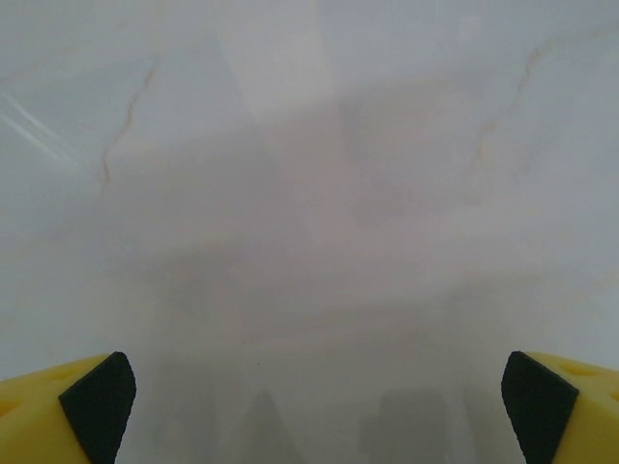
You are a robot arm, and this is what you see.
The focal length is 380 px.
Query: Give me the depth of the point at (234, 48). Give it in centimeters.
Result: 22.4 cm
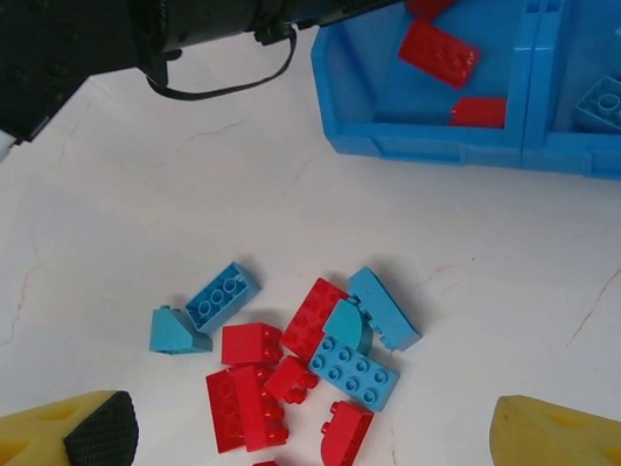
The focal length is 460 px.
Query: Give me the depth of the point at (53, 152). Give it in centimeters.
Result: 63.2 cm
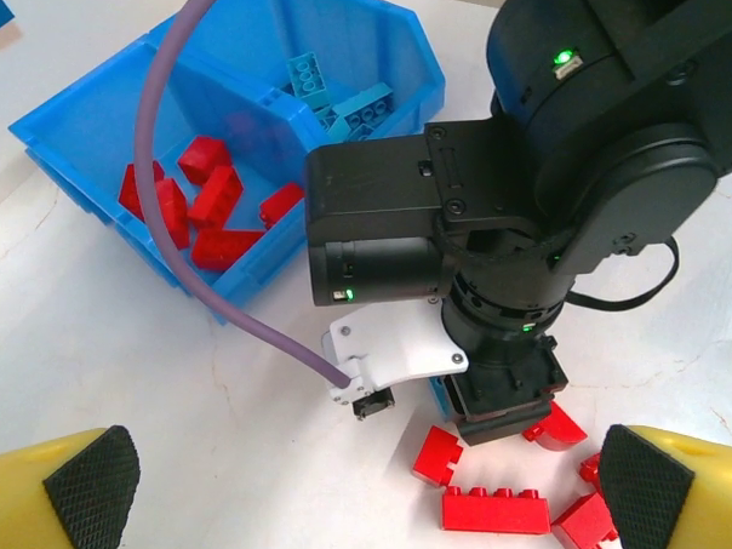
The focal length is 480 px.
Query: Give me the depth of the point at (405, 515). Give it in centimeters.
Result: 31.9 cm
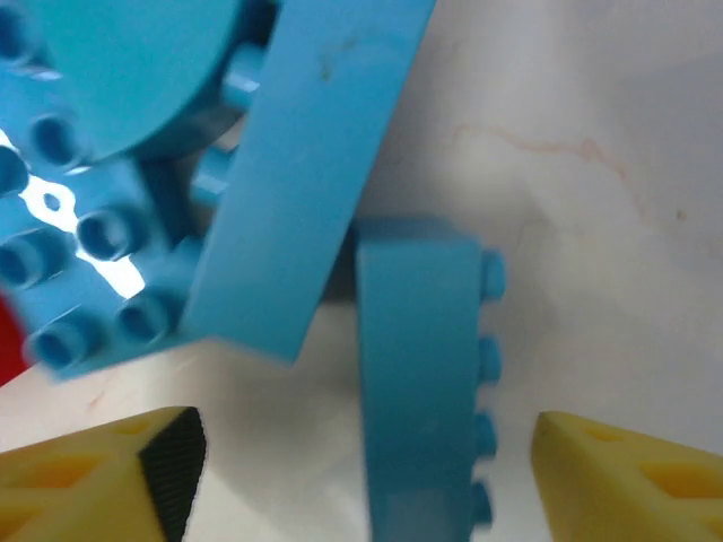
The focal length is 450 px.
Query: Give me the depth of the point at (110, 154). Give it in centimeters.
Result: 6.4 cm
